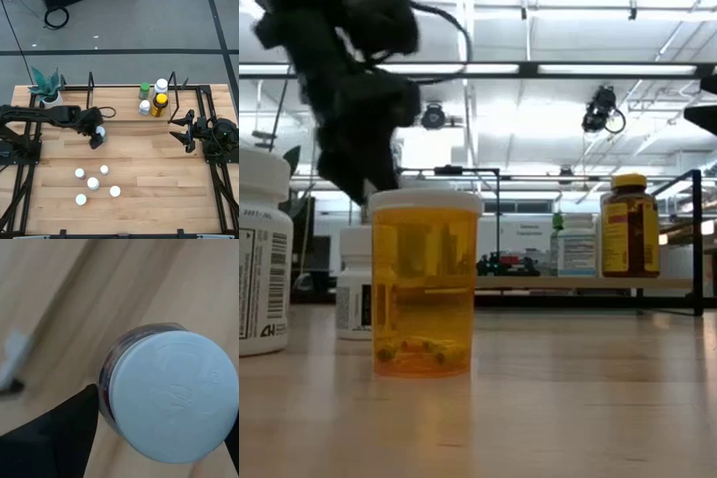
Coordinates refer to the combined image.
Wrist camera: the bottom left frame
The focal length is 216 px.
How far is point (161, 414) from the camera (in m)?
0.08
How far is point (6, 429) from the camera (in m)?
0.20
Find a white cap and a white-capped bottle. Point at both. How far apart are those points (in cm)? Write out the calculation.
White cap: pixel (125, 378), depth ≈ 7.5 cm
White-capped bottle: pixel (172, 395), depth ≈ 7.7 cm
Offset across the image ≈ 1.8 cm
Depth offset = 7.7 - 7.5 = 0.2 cm
Distance = √(offset across the image² + depth offset²) = √(1.8² + 0.2²) = 1.8 cm
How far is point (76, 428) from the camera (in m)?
0.07
